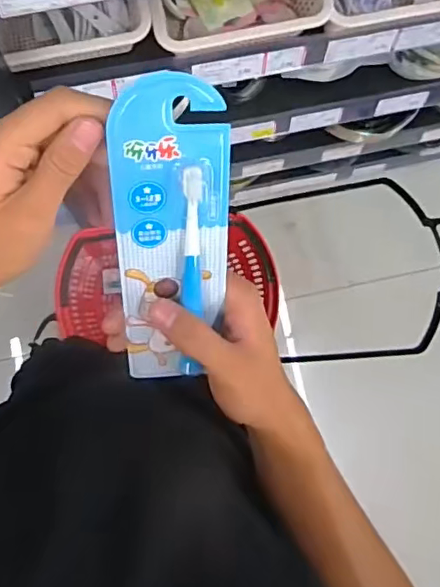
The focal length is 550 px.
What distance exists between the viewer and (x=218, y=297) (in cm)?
35.6

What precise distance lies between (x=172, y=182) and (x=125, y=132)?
0.126 ft

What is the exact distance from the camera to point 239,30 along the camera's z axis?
587mm

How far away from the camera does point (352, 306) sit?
1.655 m

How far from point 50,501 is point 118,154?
0.641 feet

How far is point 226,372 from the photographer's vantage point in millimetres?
353

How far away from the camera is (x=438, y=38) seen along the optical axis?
695 millimetres

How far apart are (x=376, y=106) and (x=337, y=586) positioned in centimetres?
78.3

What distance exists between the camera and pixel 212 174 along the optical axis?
0.292m

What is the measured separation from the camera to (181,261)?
332 millimetres

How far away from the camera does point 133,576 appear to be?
29.6 centimetres

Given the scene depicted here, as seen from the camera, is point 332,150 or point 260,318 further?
point 332,150

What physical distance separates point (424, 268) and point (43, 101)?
1.385 m

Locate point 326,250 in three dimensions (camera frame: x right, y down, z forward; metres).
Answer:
(0.299, -0.145, 1.627)

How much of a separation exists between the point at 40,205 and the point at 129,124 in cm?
6.2

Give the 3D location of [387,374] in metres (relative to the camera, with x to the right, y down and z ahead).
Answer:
(0.632, 0.274, 2.284)

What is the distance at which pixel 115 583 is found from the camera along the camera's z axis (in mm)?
287

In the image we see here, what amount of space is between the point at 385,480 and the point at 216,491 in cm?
217.2

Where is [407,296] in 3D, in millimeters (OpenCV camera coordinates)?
(494, -16, 1555)
